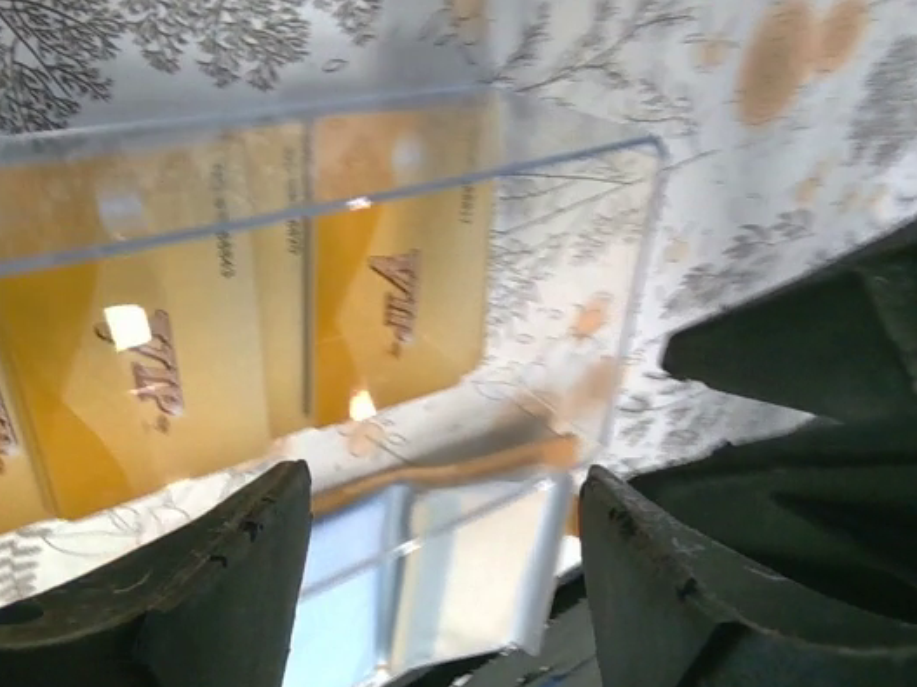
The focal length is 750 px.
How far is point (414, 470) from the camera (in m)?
0.266
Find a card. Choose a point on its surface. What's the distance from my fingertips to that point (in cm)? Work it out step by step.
Where the fingertips would meet: at (439, 478), depth ≈ 14.9 cm
Card: at (402, 246), depth ≈ 20.3 cm
Forward = object depth - fingertip depth = 20.3 - 14.9 = 5.4 cm
Right of the fingertips ≈ -1.1 cm
Down from the fingertips ≈ -5.6 cm
Distance = √(forward² + right² + down²) = √(5.4² + (-1.1)² + (-5.6)²) = 7.9 cm
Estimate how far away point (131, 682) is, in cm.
6.4
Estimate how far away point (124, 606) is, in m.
0.077
